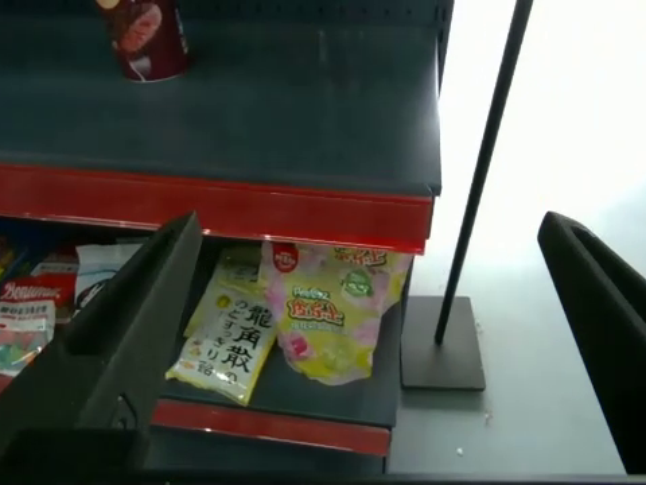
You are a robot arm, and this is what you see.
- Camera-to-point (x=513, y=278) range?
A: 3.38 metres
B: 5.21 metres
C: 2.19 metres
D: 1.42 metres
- D
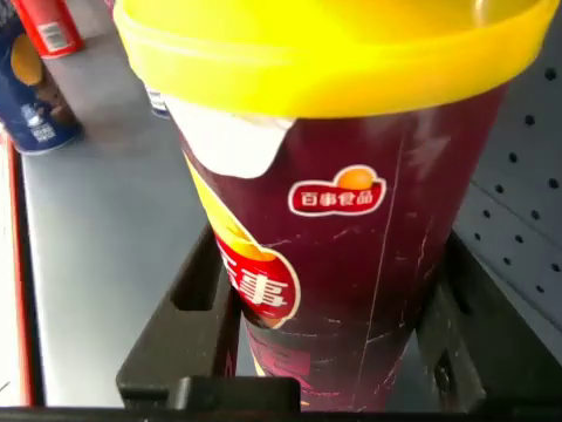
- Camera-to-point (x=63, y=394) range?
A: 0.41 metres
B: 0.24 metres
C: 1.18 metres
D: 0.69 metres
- B
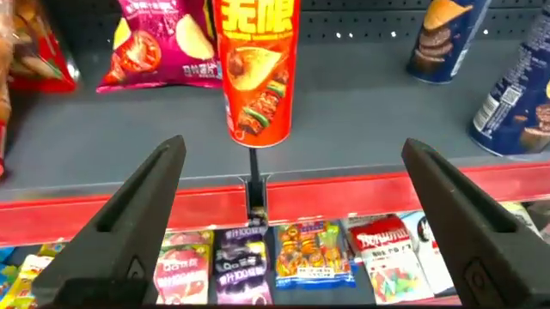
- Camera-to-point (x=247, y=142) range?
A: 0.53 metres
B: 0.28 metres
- B
